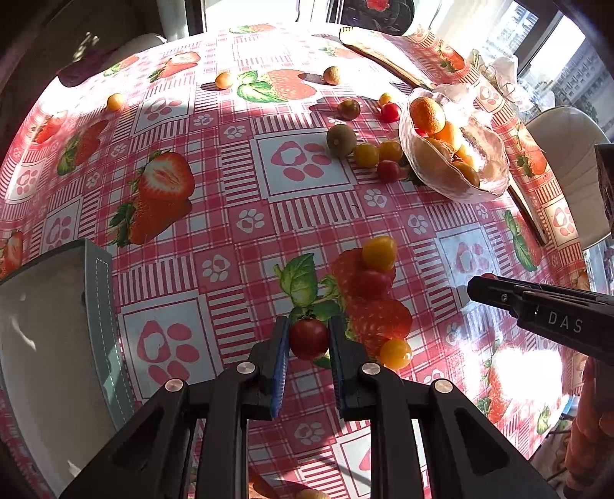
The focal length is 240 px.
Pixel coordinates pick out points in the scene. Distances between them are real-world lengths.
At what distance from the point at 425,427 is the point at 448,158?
8.17 inches

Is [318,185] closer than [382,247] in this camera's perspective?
No

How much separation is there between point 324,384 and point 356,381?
8.0cm

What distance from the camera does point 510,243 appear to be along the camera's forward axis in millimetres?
198

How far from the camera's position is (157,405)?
4.8 centimetres

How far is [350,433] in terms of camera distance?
13.1 cm

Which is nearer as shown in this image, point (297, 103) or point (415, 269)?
point (415, 269)

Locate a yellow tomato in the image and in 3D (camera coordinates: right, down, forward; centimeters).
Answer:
[379,253], at (4.6, -0.5, 15.0)

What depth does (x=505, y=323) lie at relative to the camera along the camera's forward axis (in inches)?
6.67

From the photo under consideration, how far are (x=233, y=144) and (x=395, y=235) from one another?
155 mm

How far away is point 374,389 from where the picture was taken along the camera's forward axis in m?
0.07

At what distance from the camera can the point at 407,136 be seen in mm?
169

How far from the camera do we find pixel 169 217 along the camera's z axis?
155mm

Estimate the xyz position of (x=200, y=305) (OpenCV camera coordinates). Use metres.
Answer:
(-0.072, 0.029, 0.143)

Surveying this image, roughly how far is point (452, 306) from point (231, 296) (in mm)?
169

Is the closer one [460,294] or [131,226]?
[131,226]

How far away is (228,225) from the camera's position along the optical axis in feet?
0.52

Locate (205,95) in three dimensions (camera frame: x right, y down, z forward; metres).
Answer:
(-0.115, -0.184, 0.196)

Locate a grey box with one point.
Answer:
(58, 346)

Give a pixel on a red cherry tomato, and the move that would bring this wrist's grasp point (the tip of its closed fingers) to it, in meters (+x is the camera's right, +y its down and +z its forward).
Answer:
(309, 339), offset (0.000, 0.003, -0.018)

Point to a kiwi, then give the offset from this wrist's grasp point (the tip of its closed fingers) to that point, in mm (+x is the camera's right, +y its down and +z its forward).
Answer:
(340, 140), offset (26, -132, 41)
